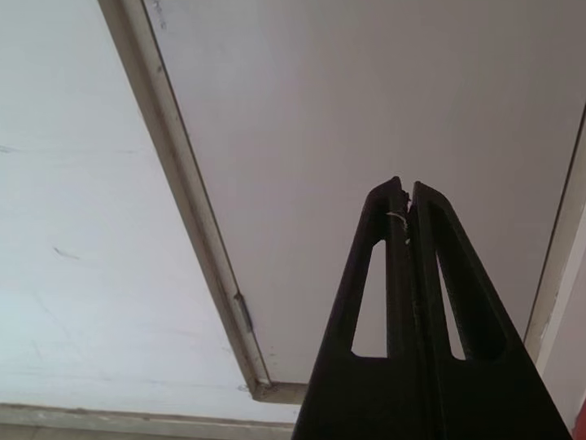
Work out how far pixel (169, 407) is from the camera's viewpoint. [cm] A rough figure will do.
124
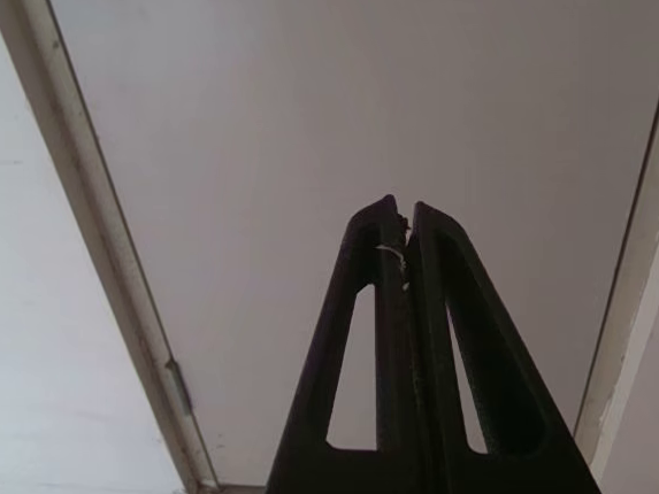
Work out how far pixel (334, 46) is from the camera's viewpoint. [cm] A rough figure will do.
62
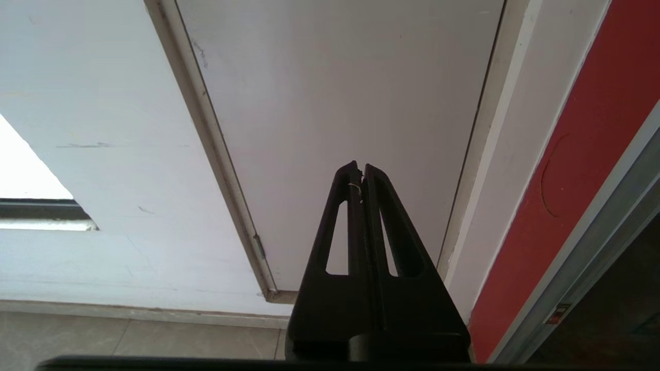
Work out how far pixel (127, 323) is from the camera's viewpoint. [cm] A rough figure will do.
130
